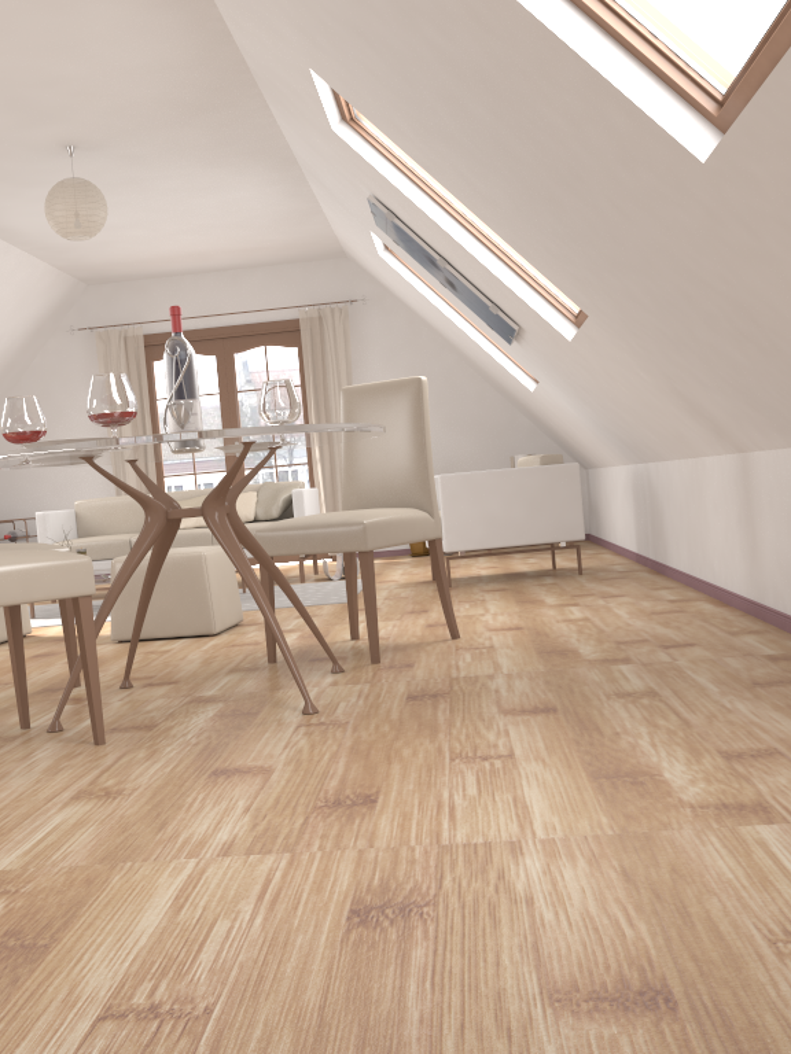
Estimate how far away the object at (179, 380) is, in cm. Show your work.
Edges: (178, 331), (182, 430)
Actual size ≈ 29.7 cm
Size in the image = sqrt((182 - 178)^2 + (430 - 331)^2) = 99 px
Focal length ≈ 1220 px
Depth = focal length * actual size / size in the image = 1220 * 29.7 / 99 = 366.0 cm
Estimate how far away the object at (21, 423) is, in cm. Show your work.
Edges: (24, 396), (24, 445)
Actual size ≈ 14.7 cm
Size in the image = 445 - 396 = 49 px
Depth = focal length * actual size / size in the image = 1220 * 14.7 / 49 = 366.0 cm
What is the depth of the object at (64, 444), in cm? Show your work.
Edges: (23, 446), (117, 442)
Actual size ≈ 26.2 cm
Size in the image = sqrt((117 - 23)^2 + (446 - 442)^2) = 94 px
Depth = focal length * actual size / size in the image = 1220 * 26.2 / 94 = 340.0 cm
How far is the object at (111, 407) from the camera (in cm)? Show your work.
Edges: (117, 373), (117, 435)
Actual size ≈ 16.7 cm
Size in the image = 435 - 373 = 62 px
Depth = focal length * actual size / size in the image = 1220 * 16.7 / 62 = 328.6 cm
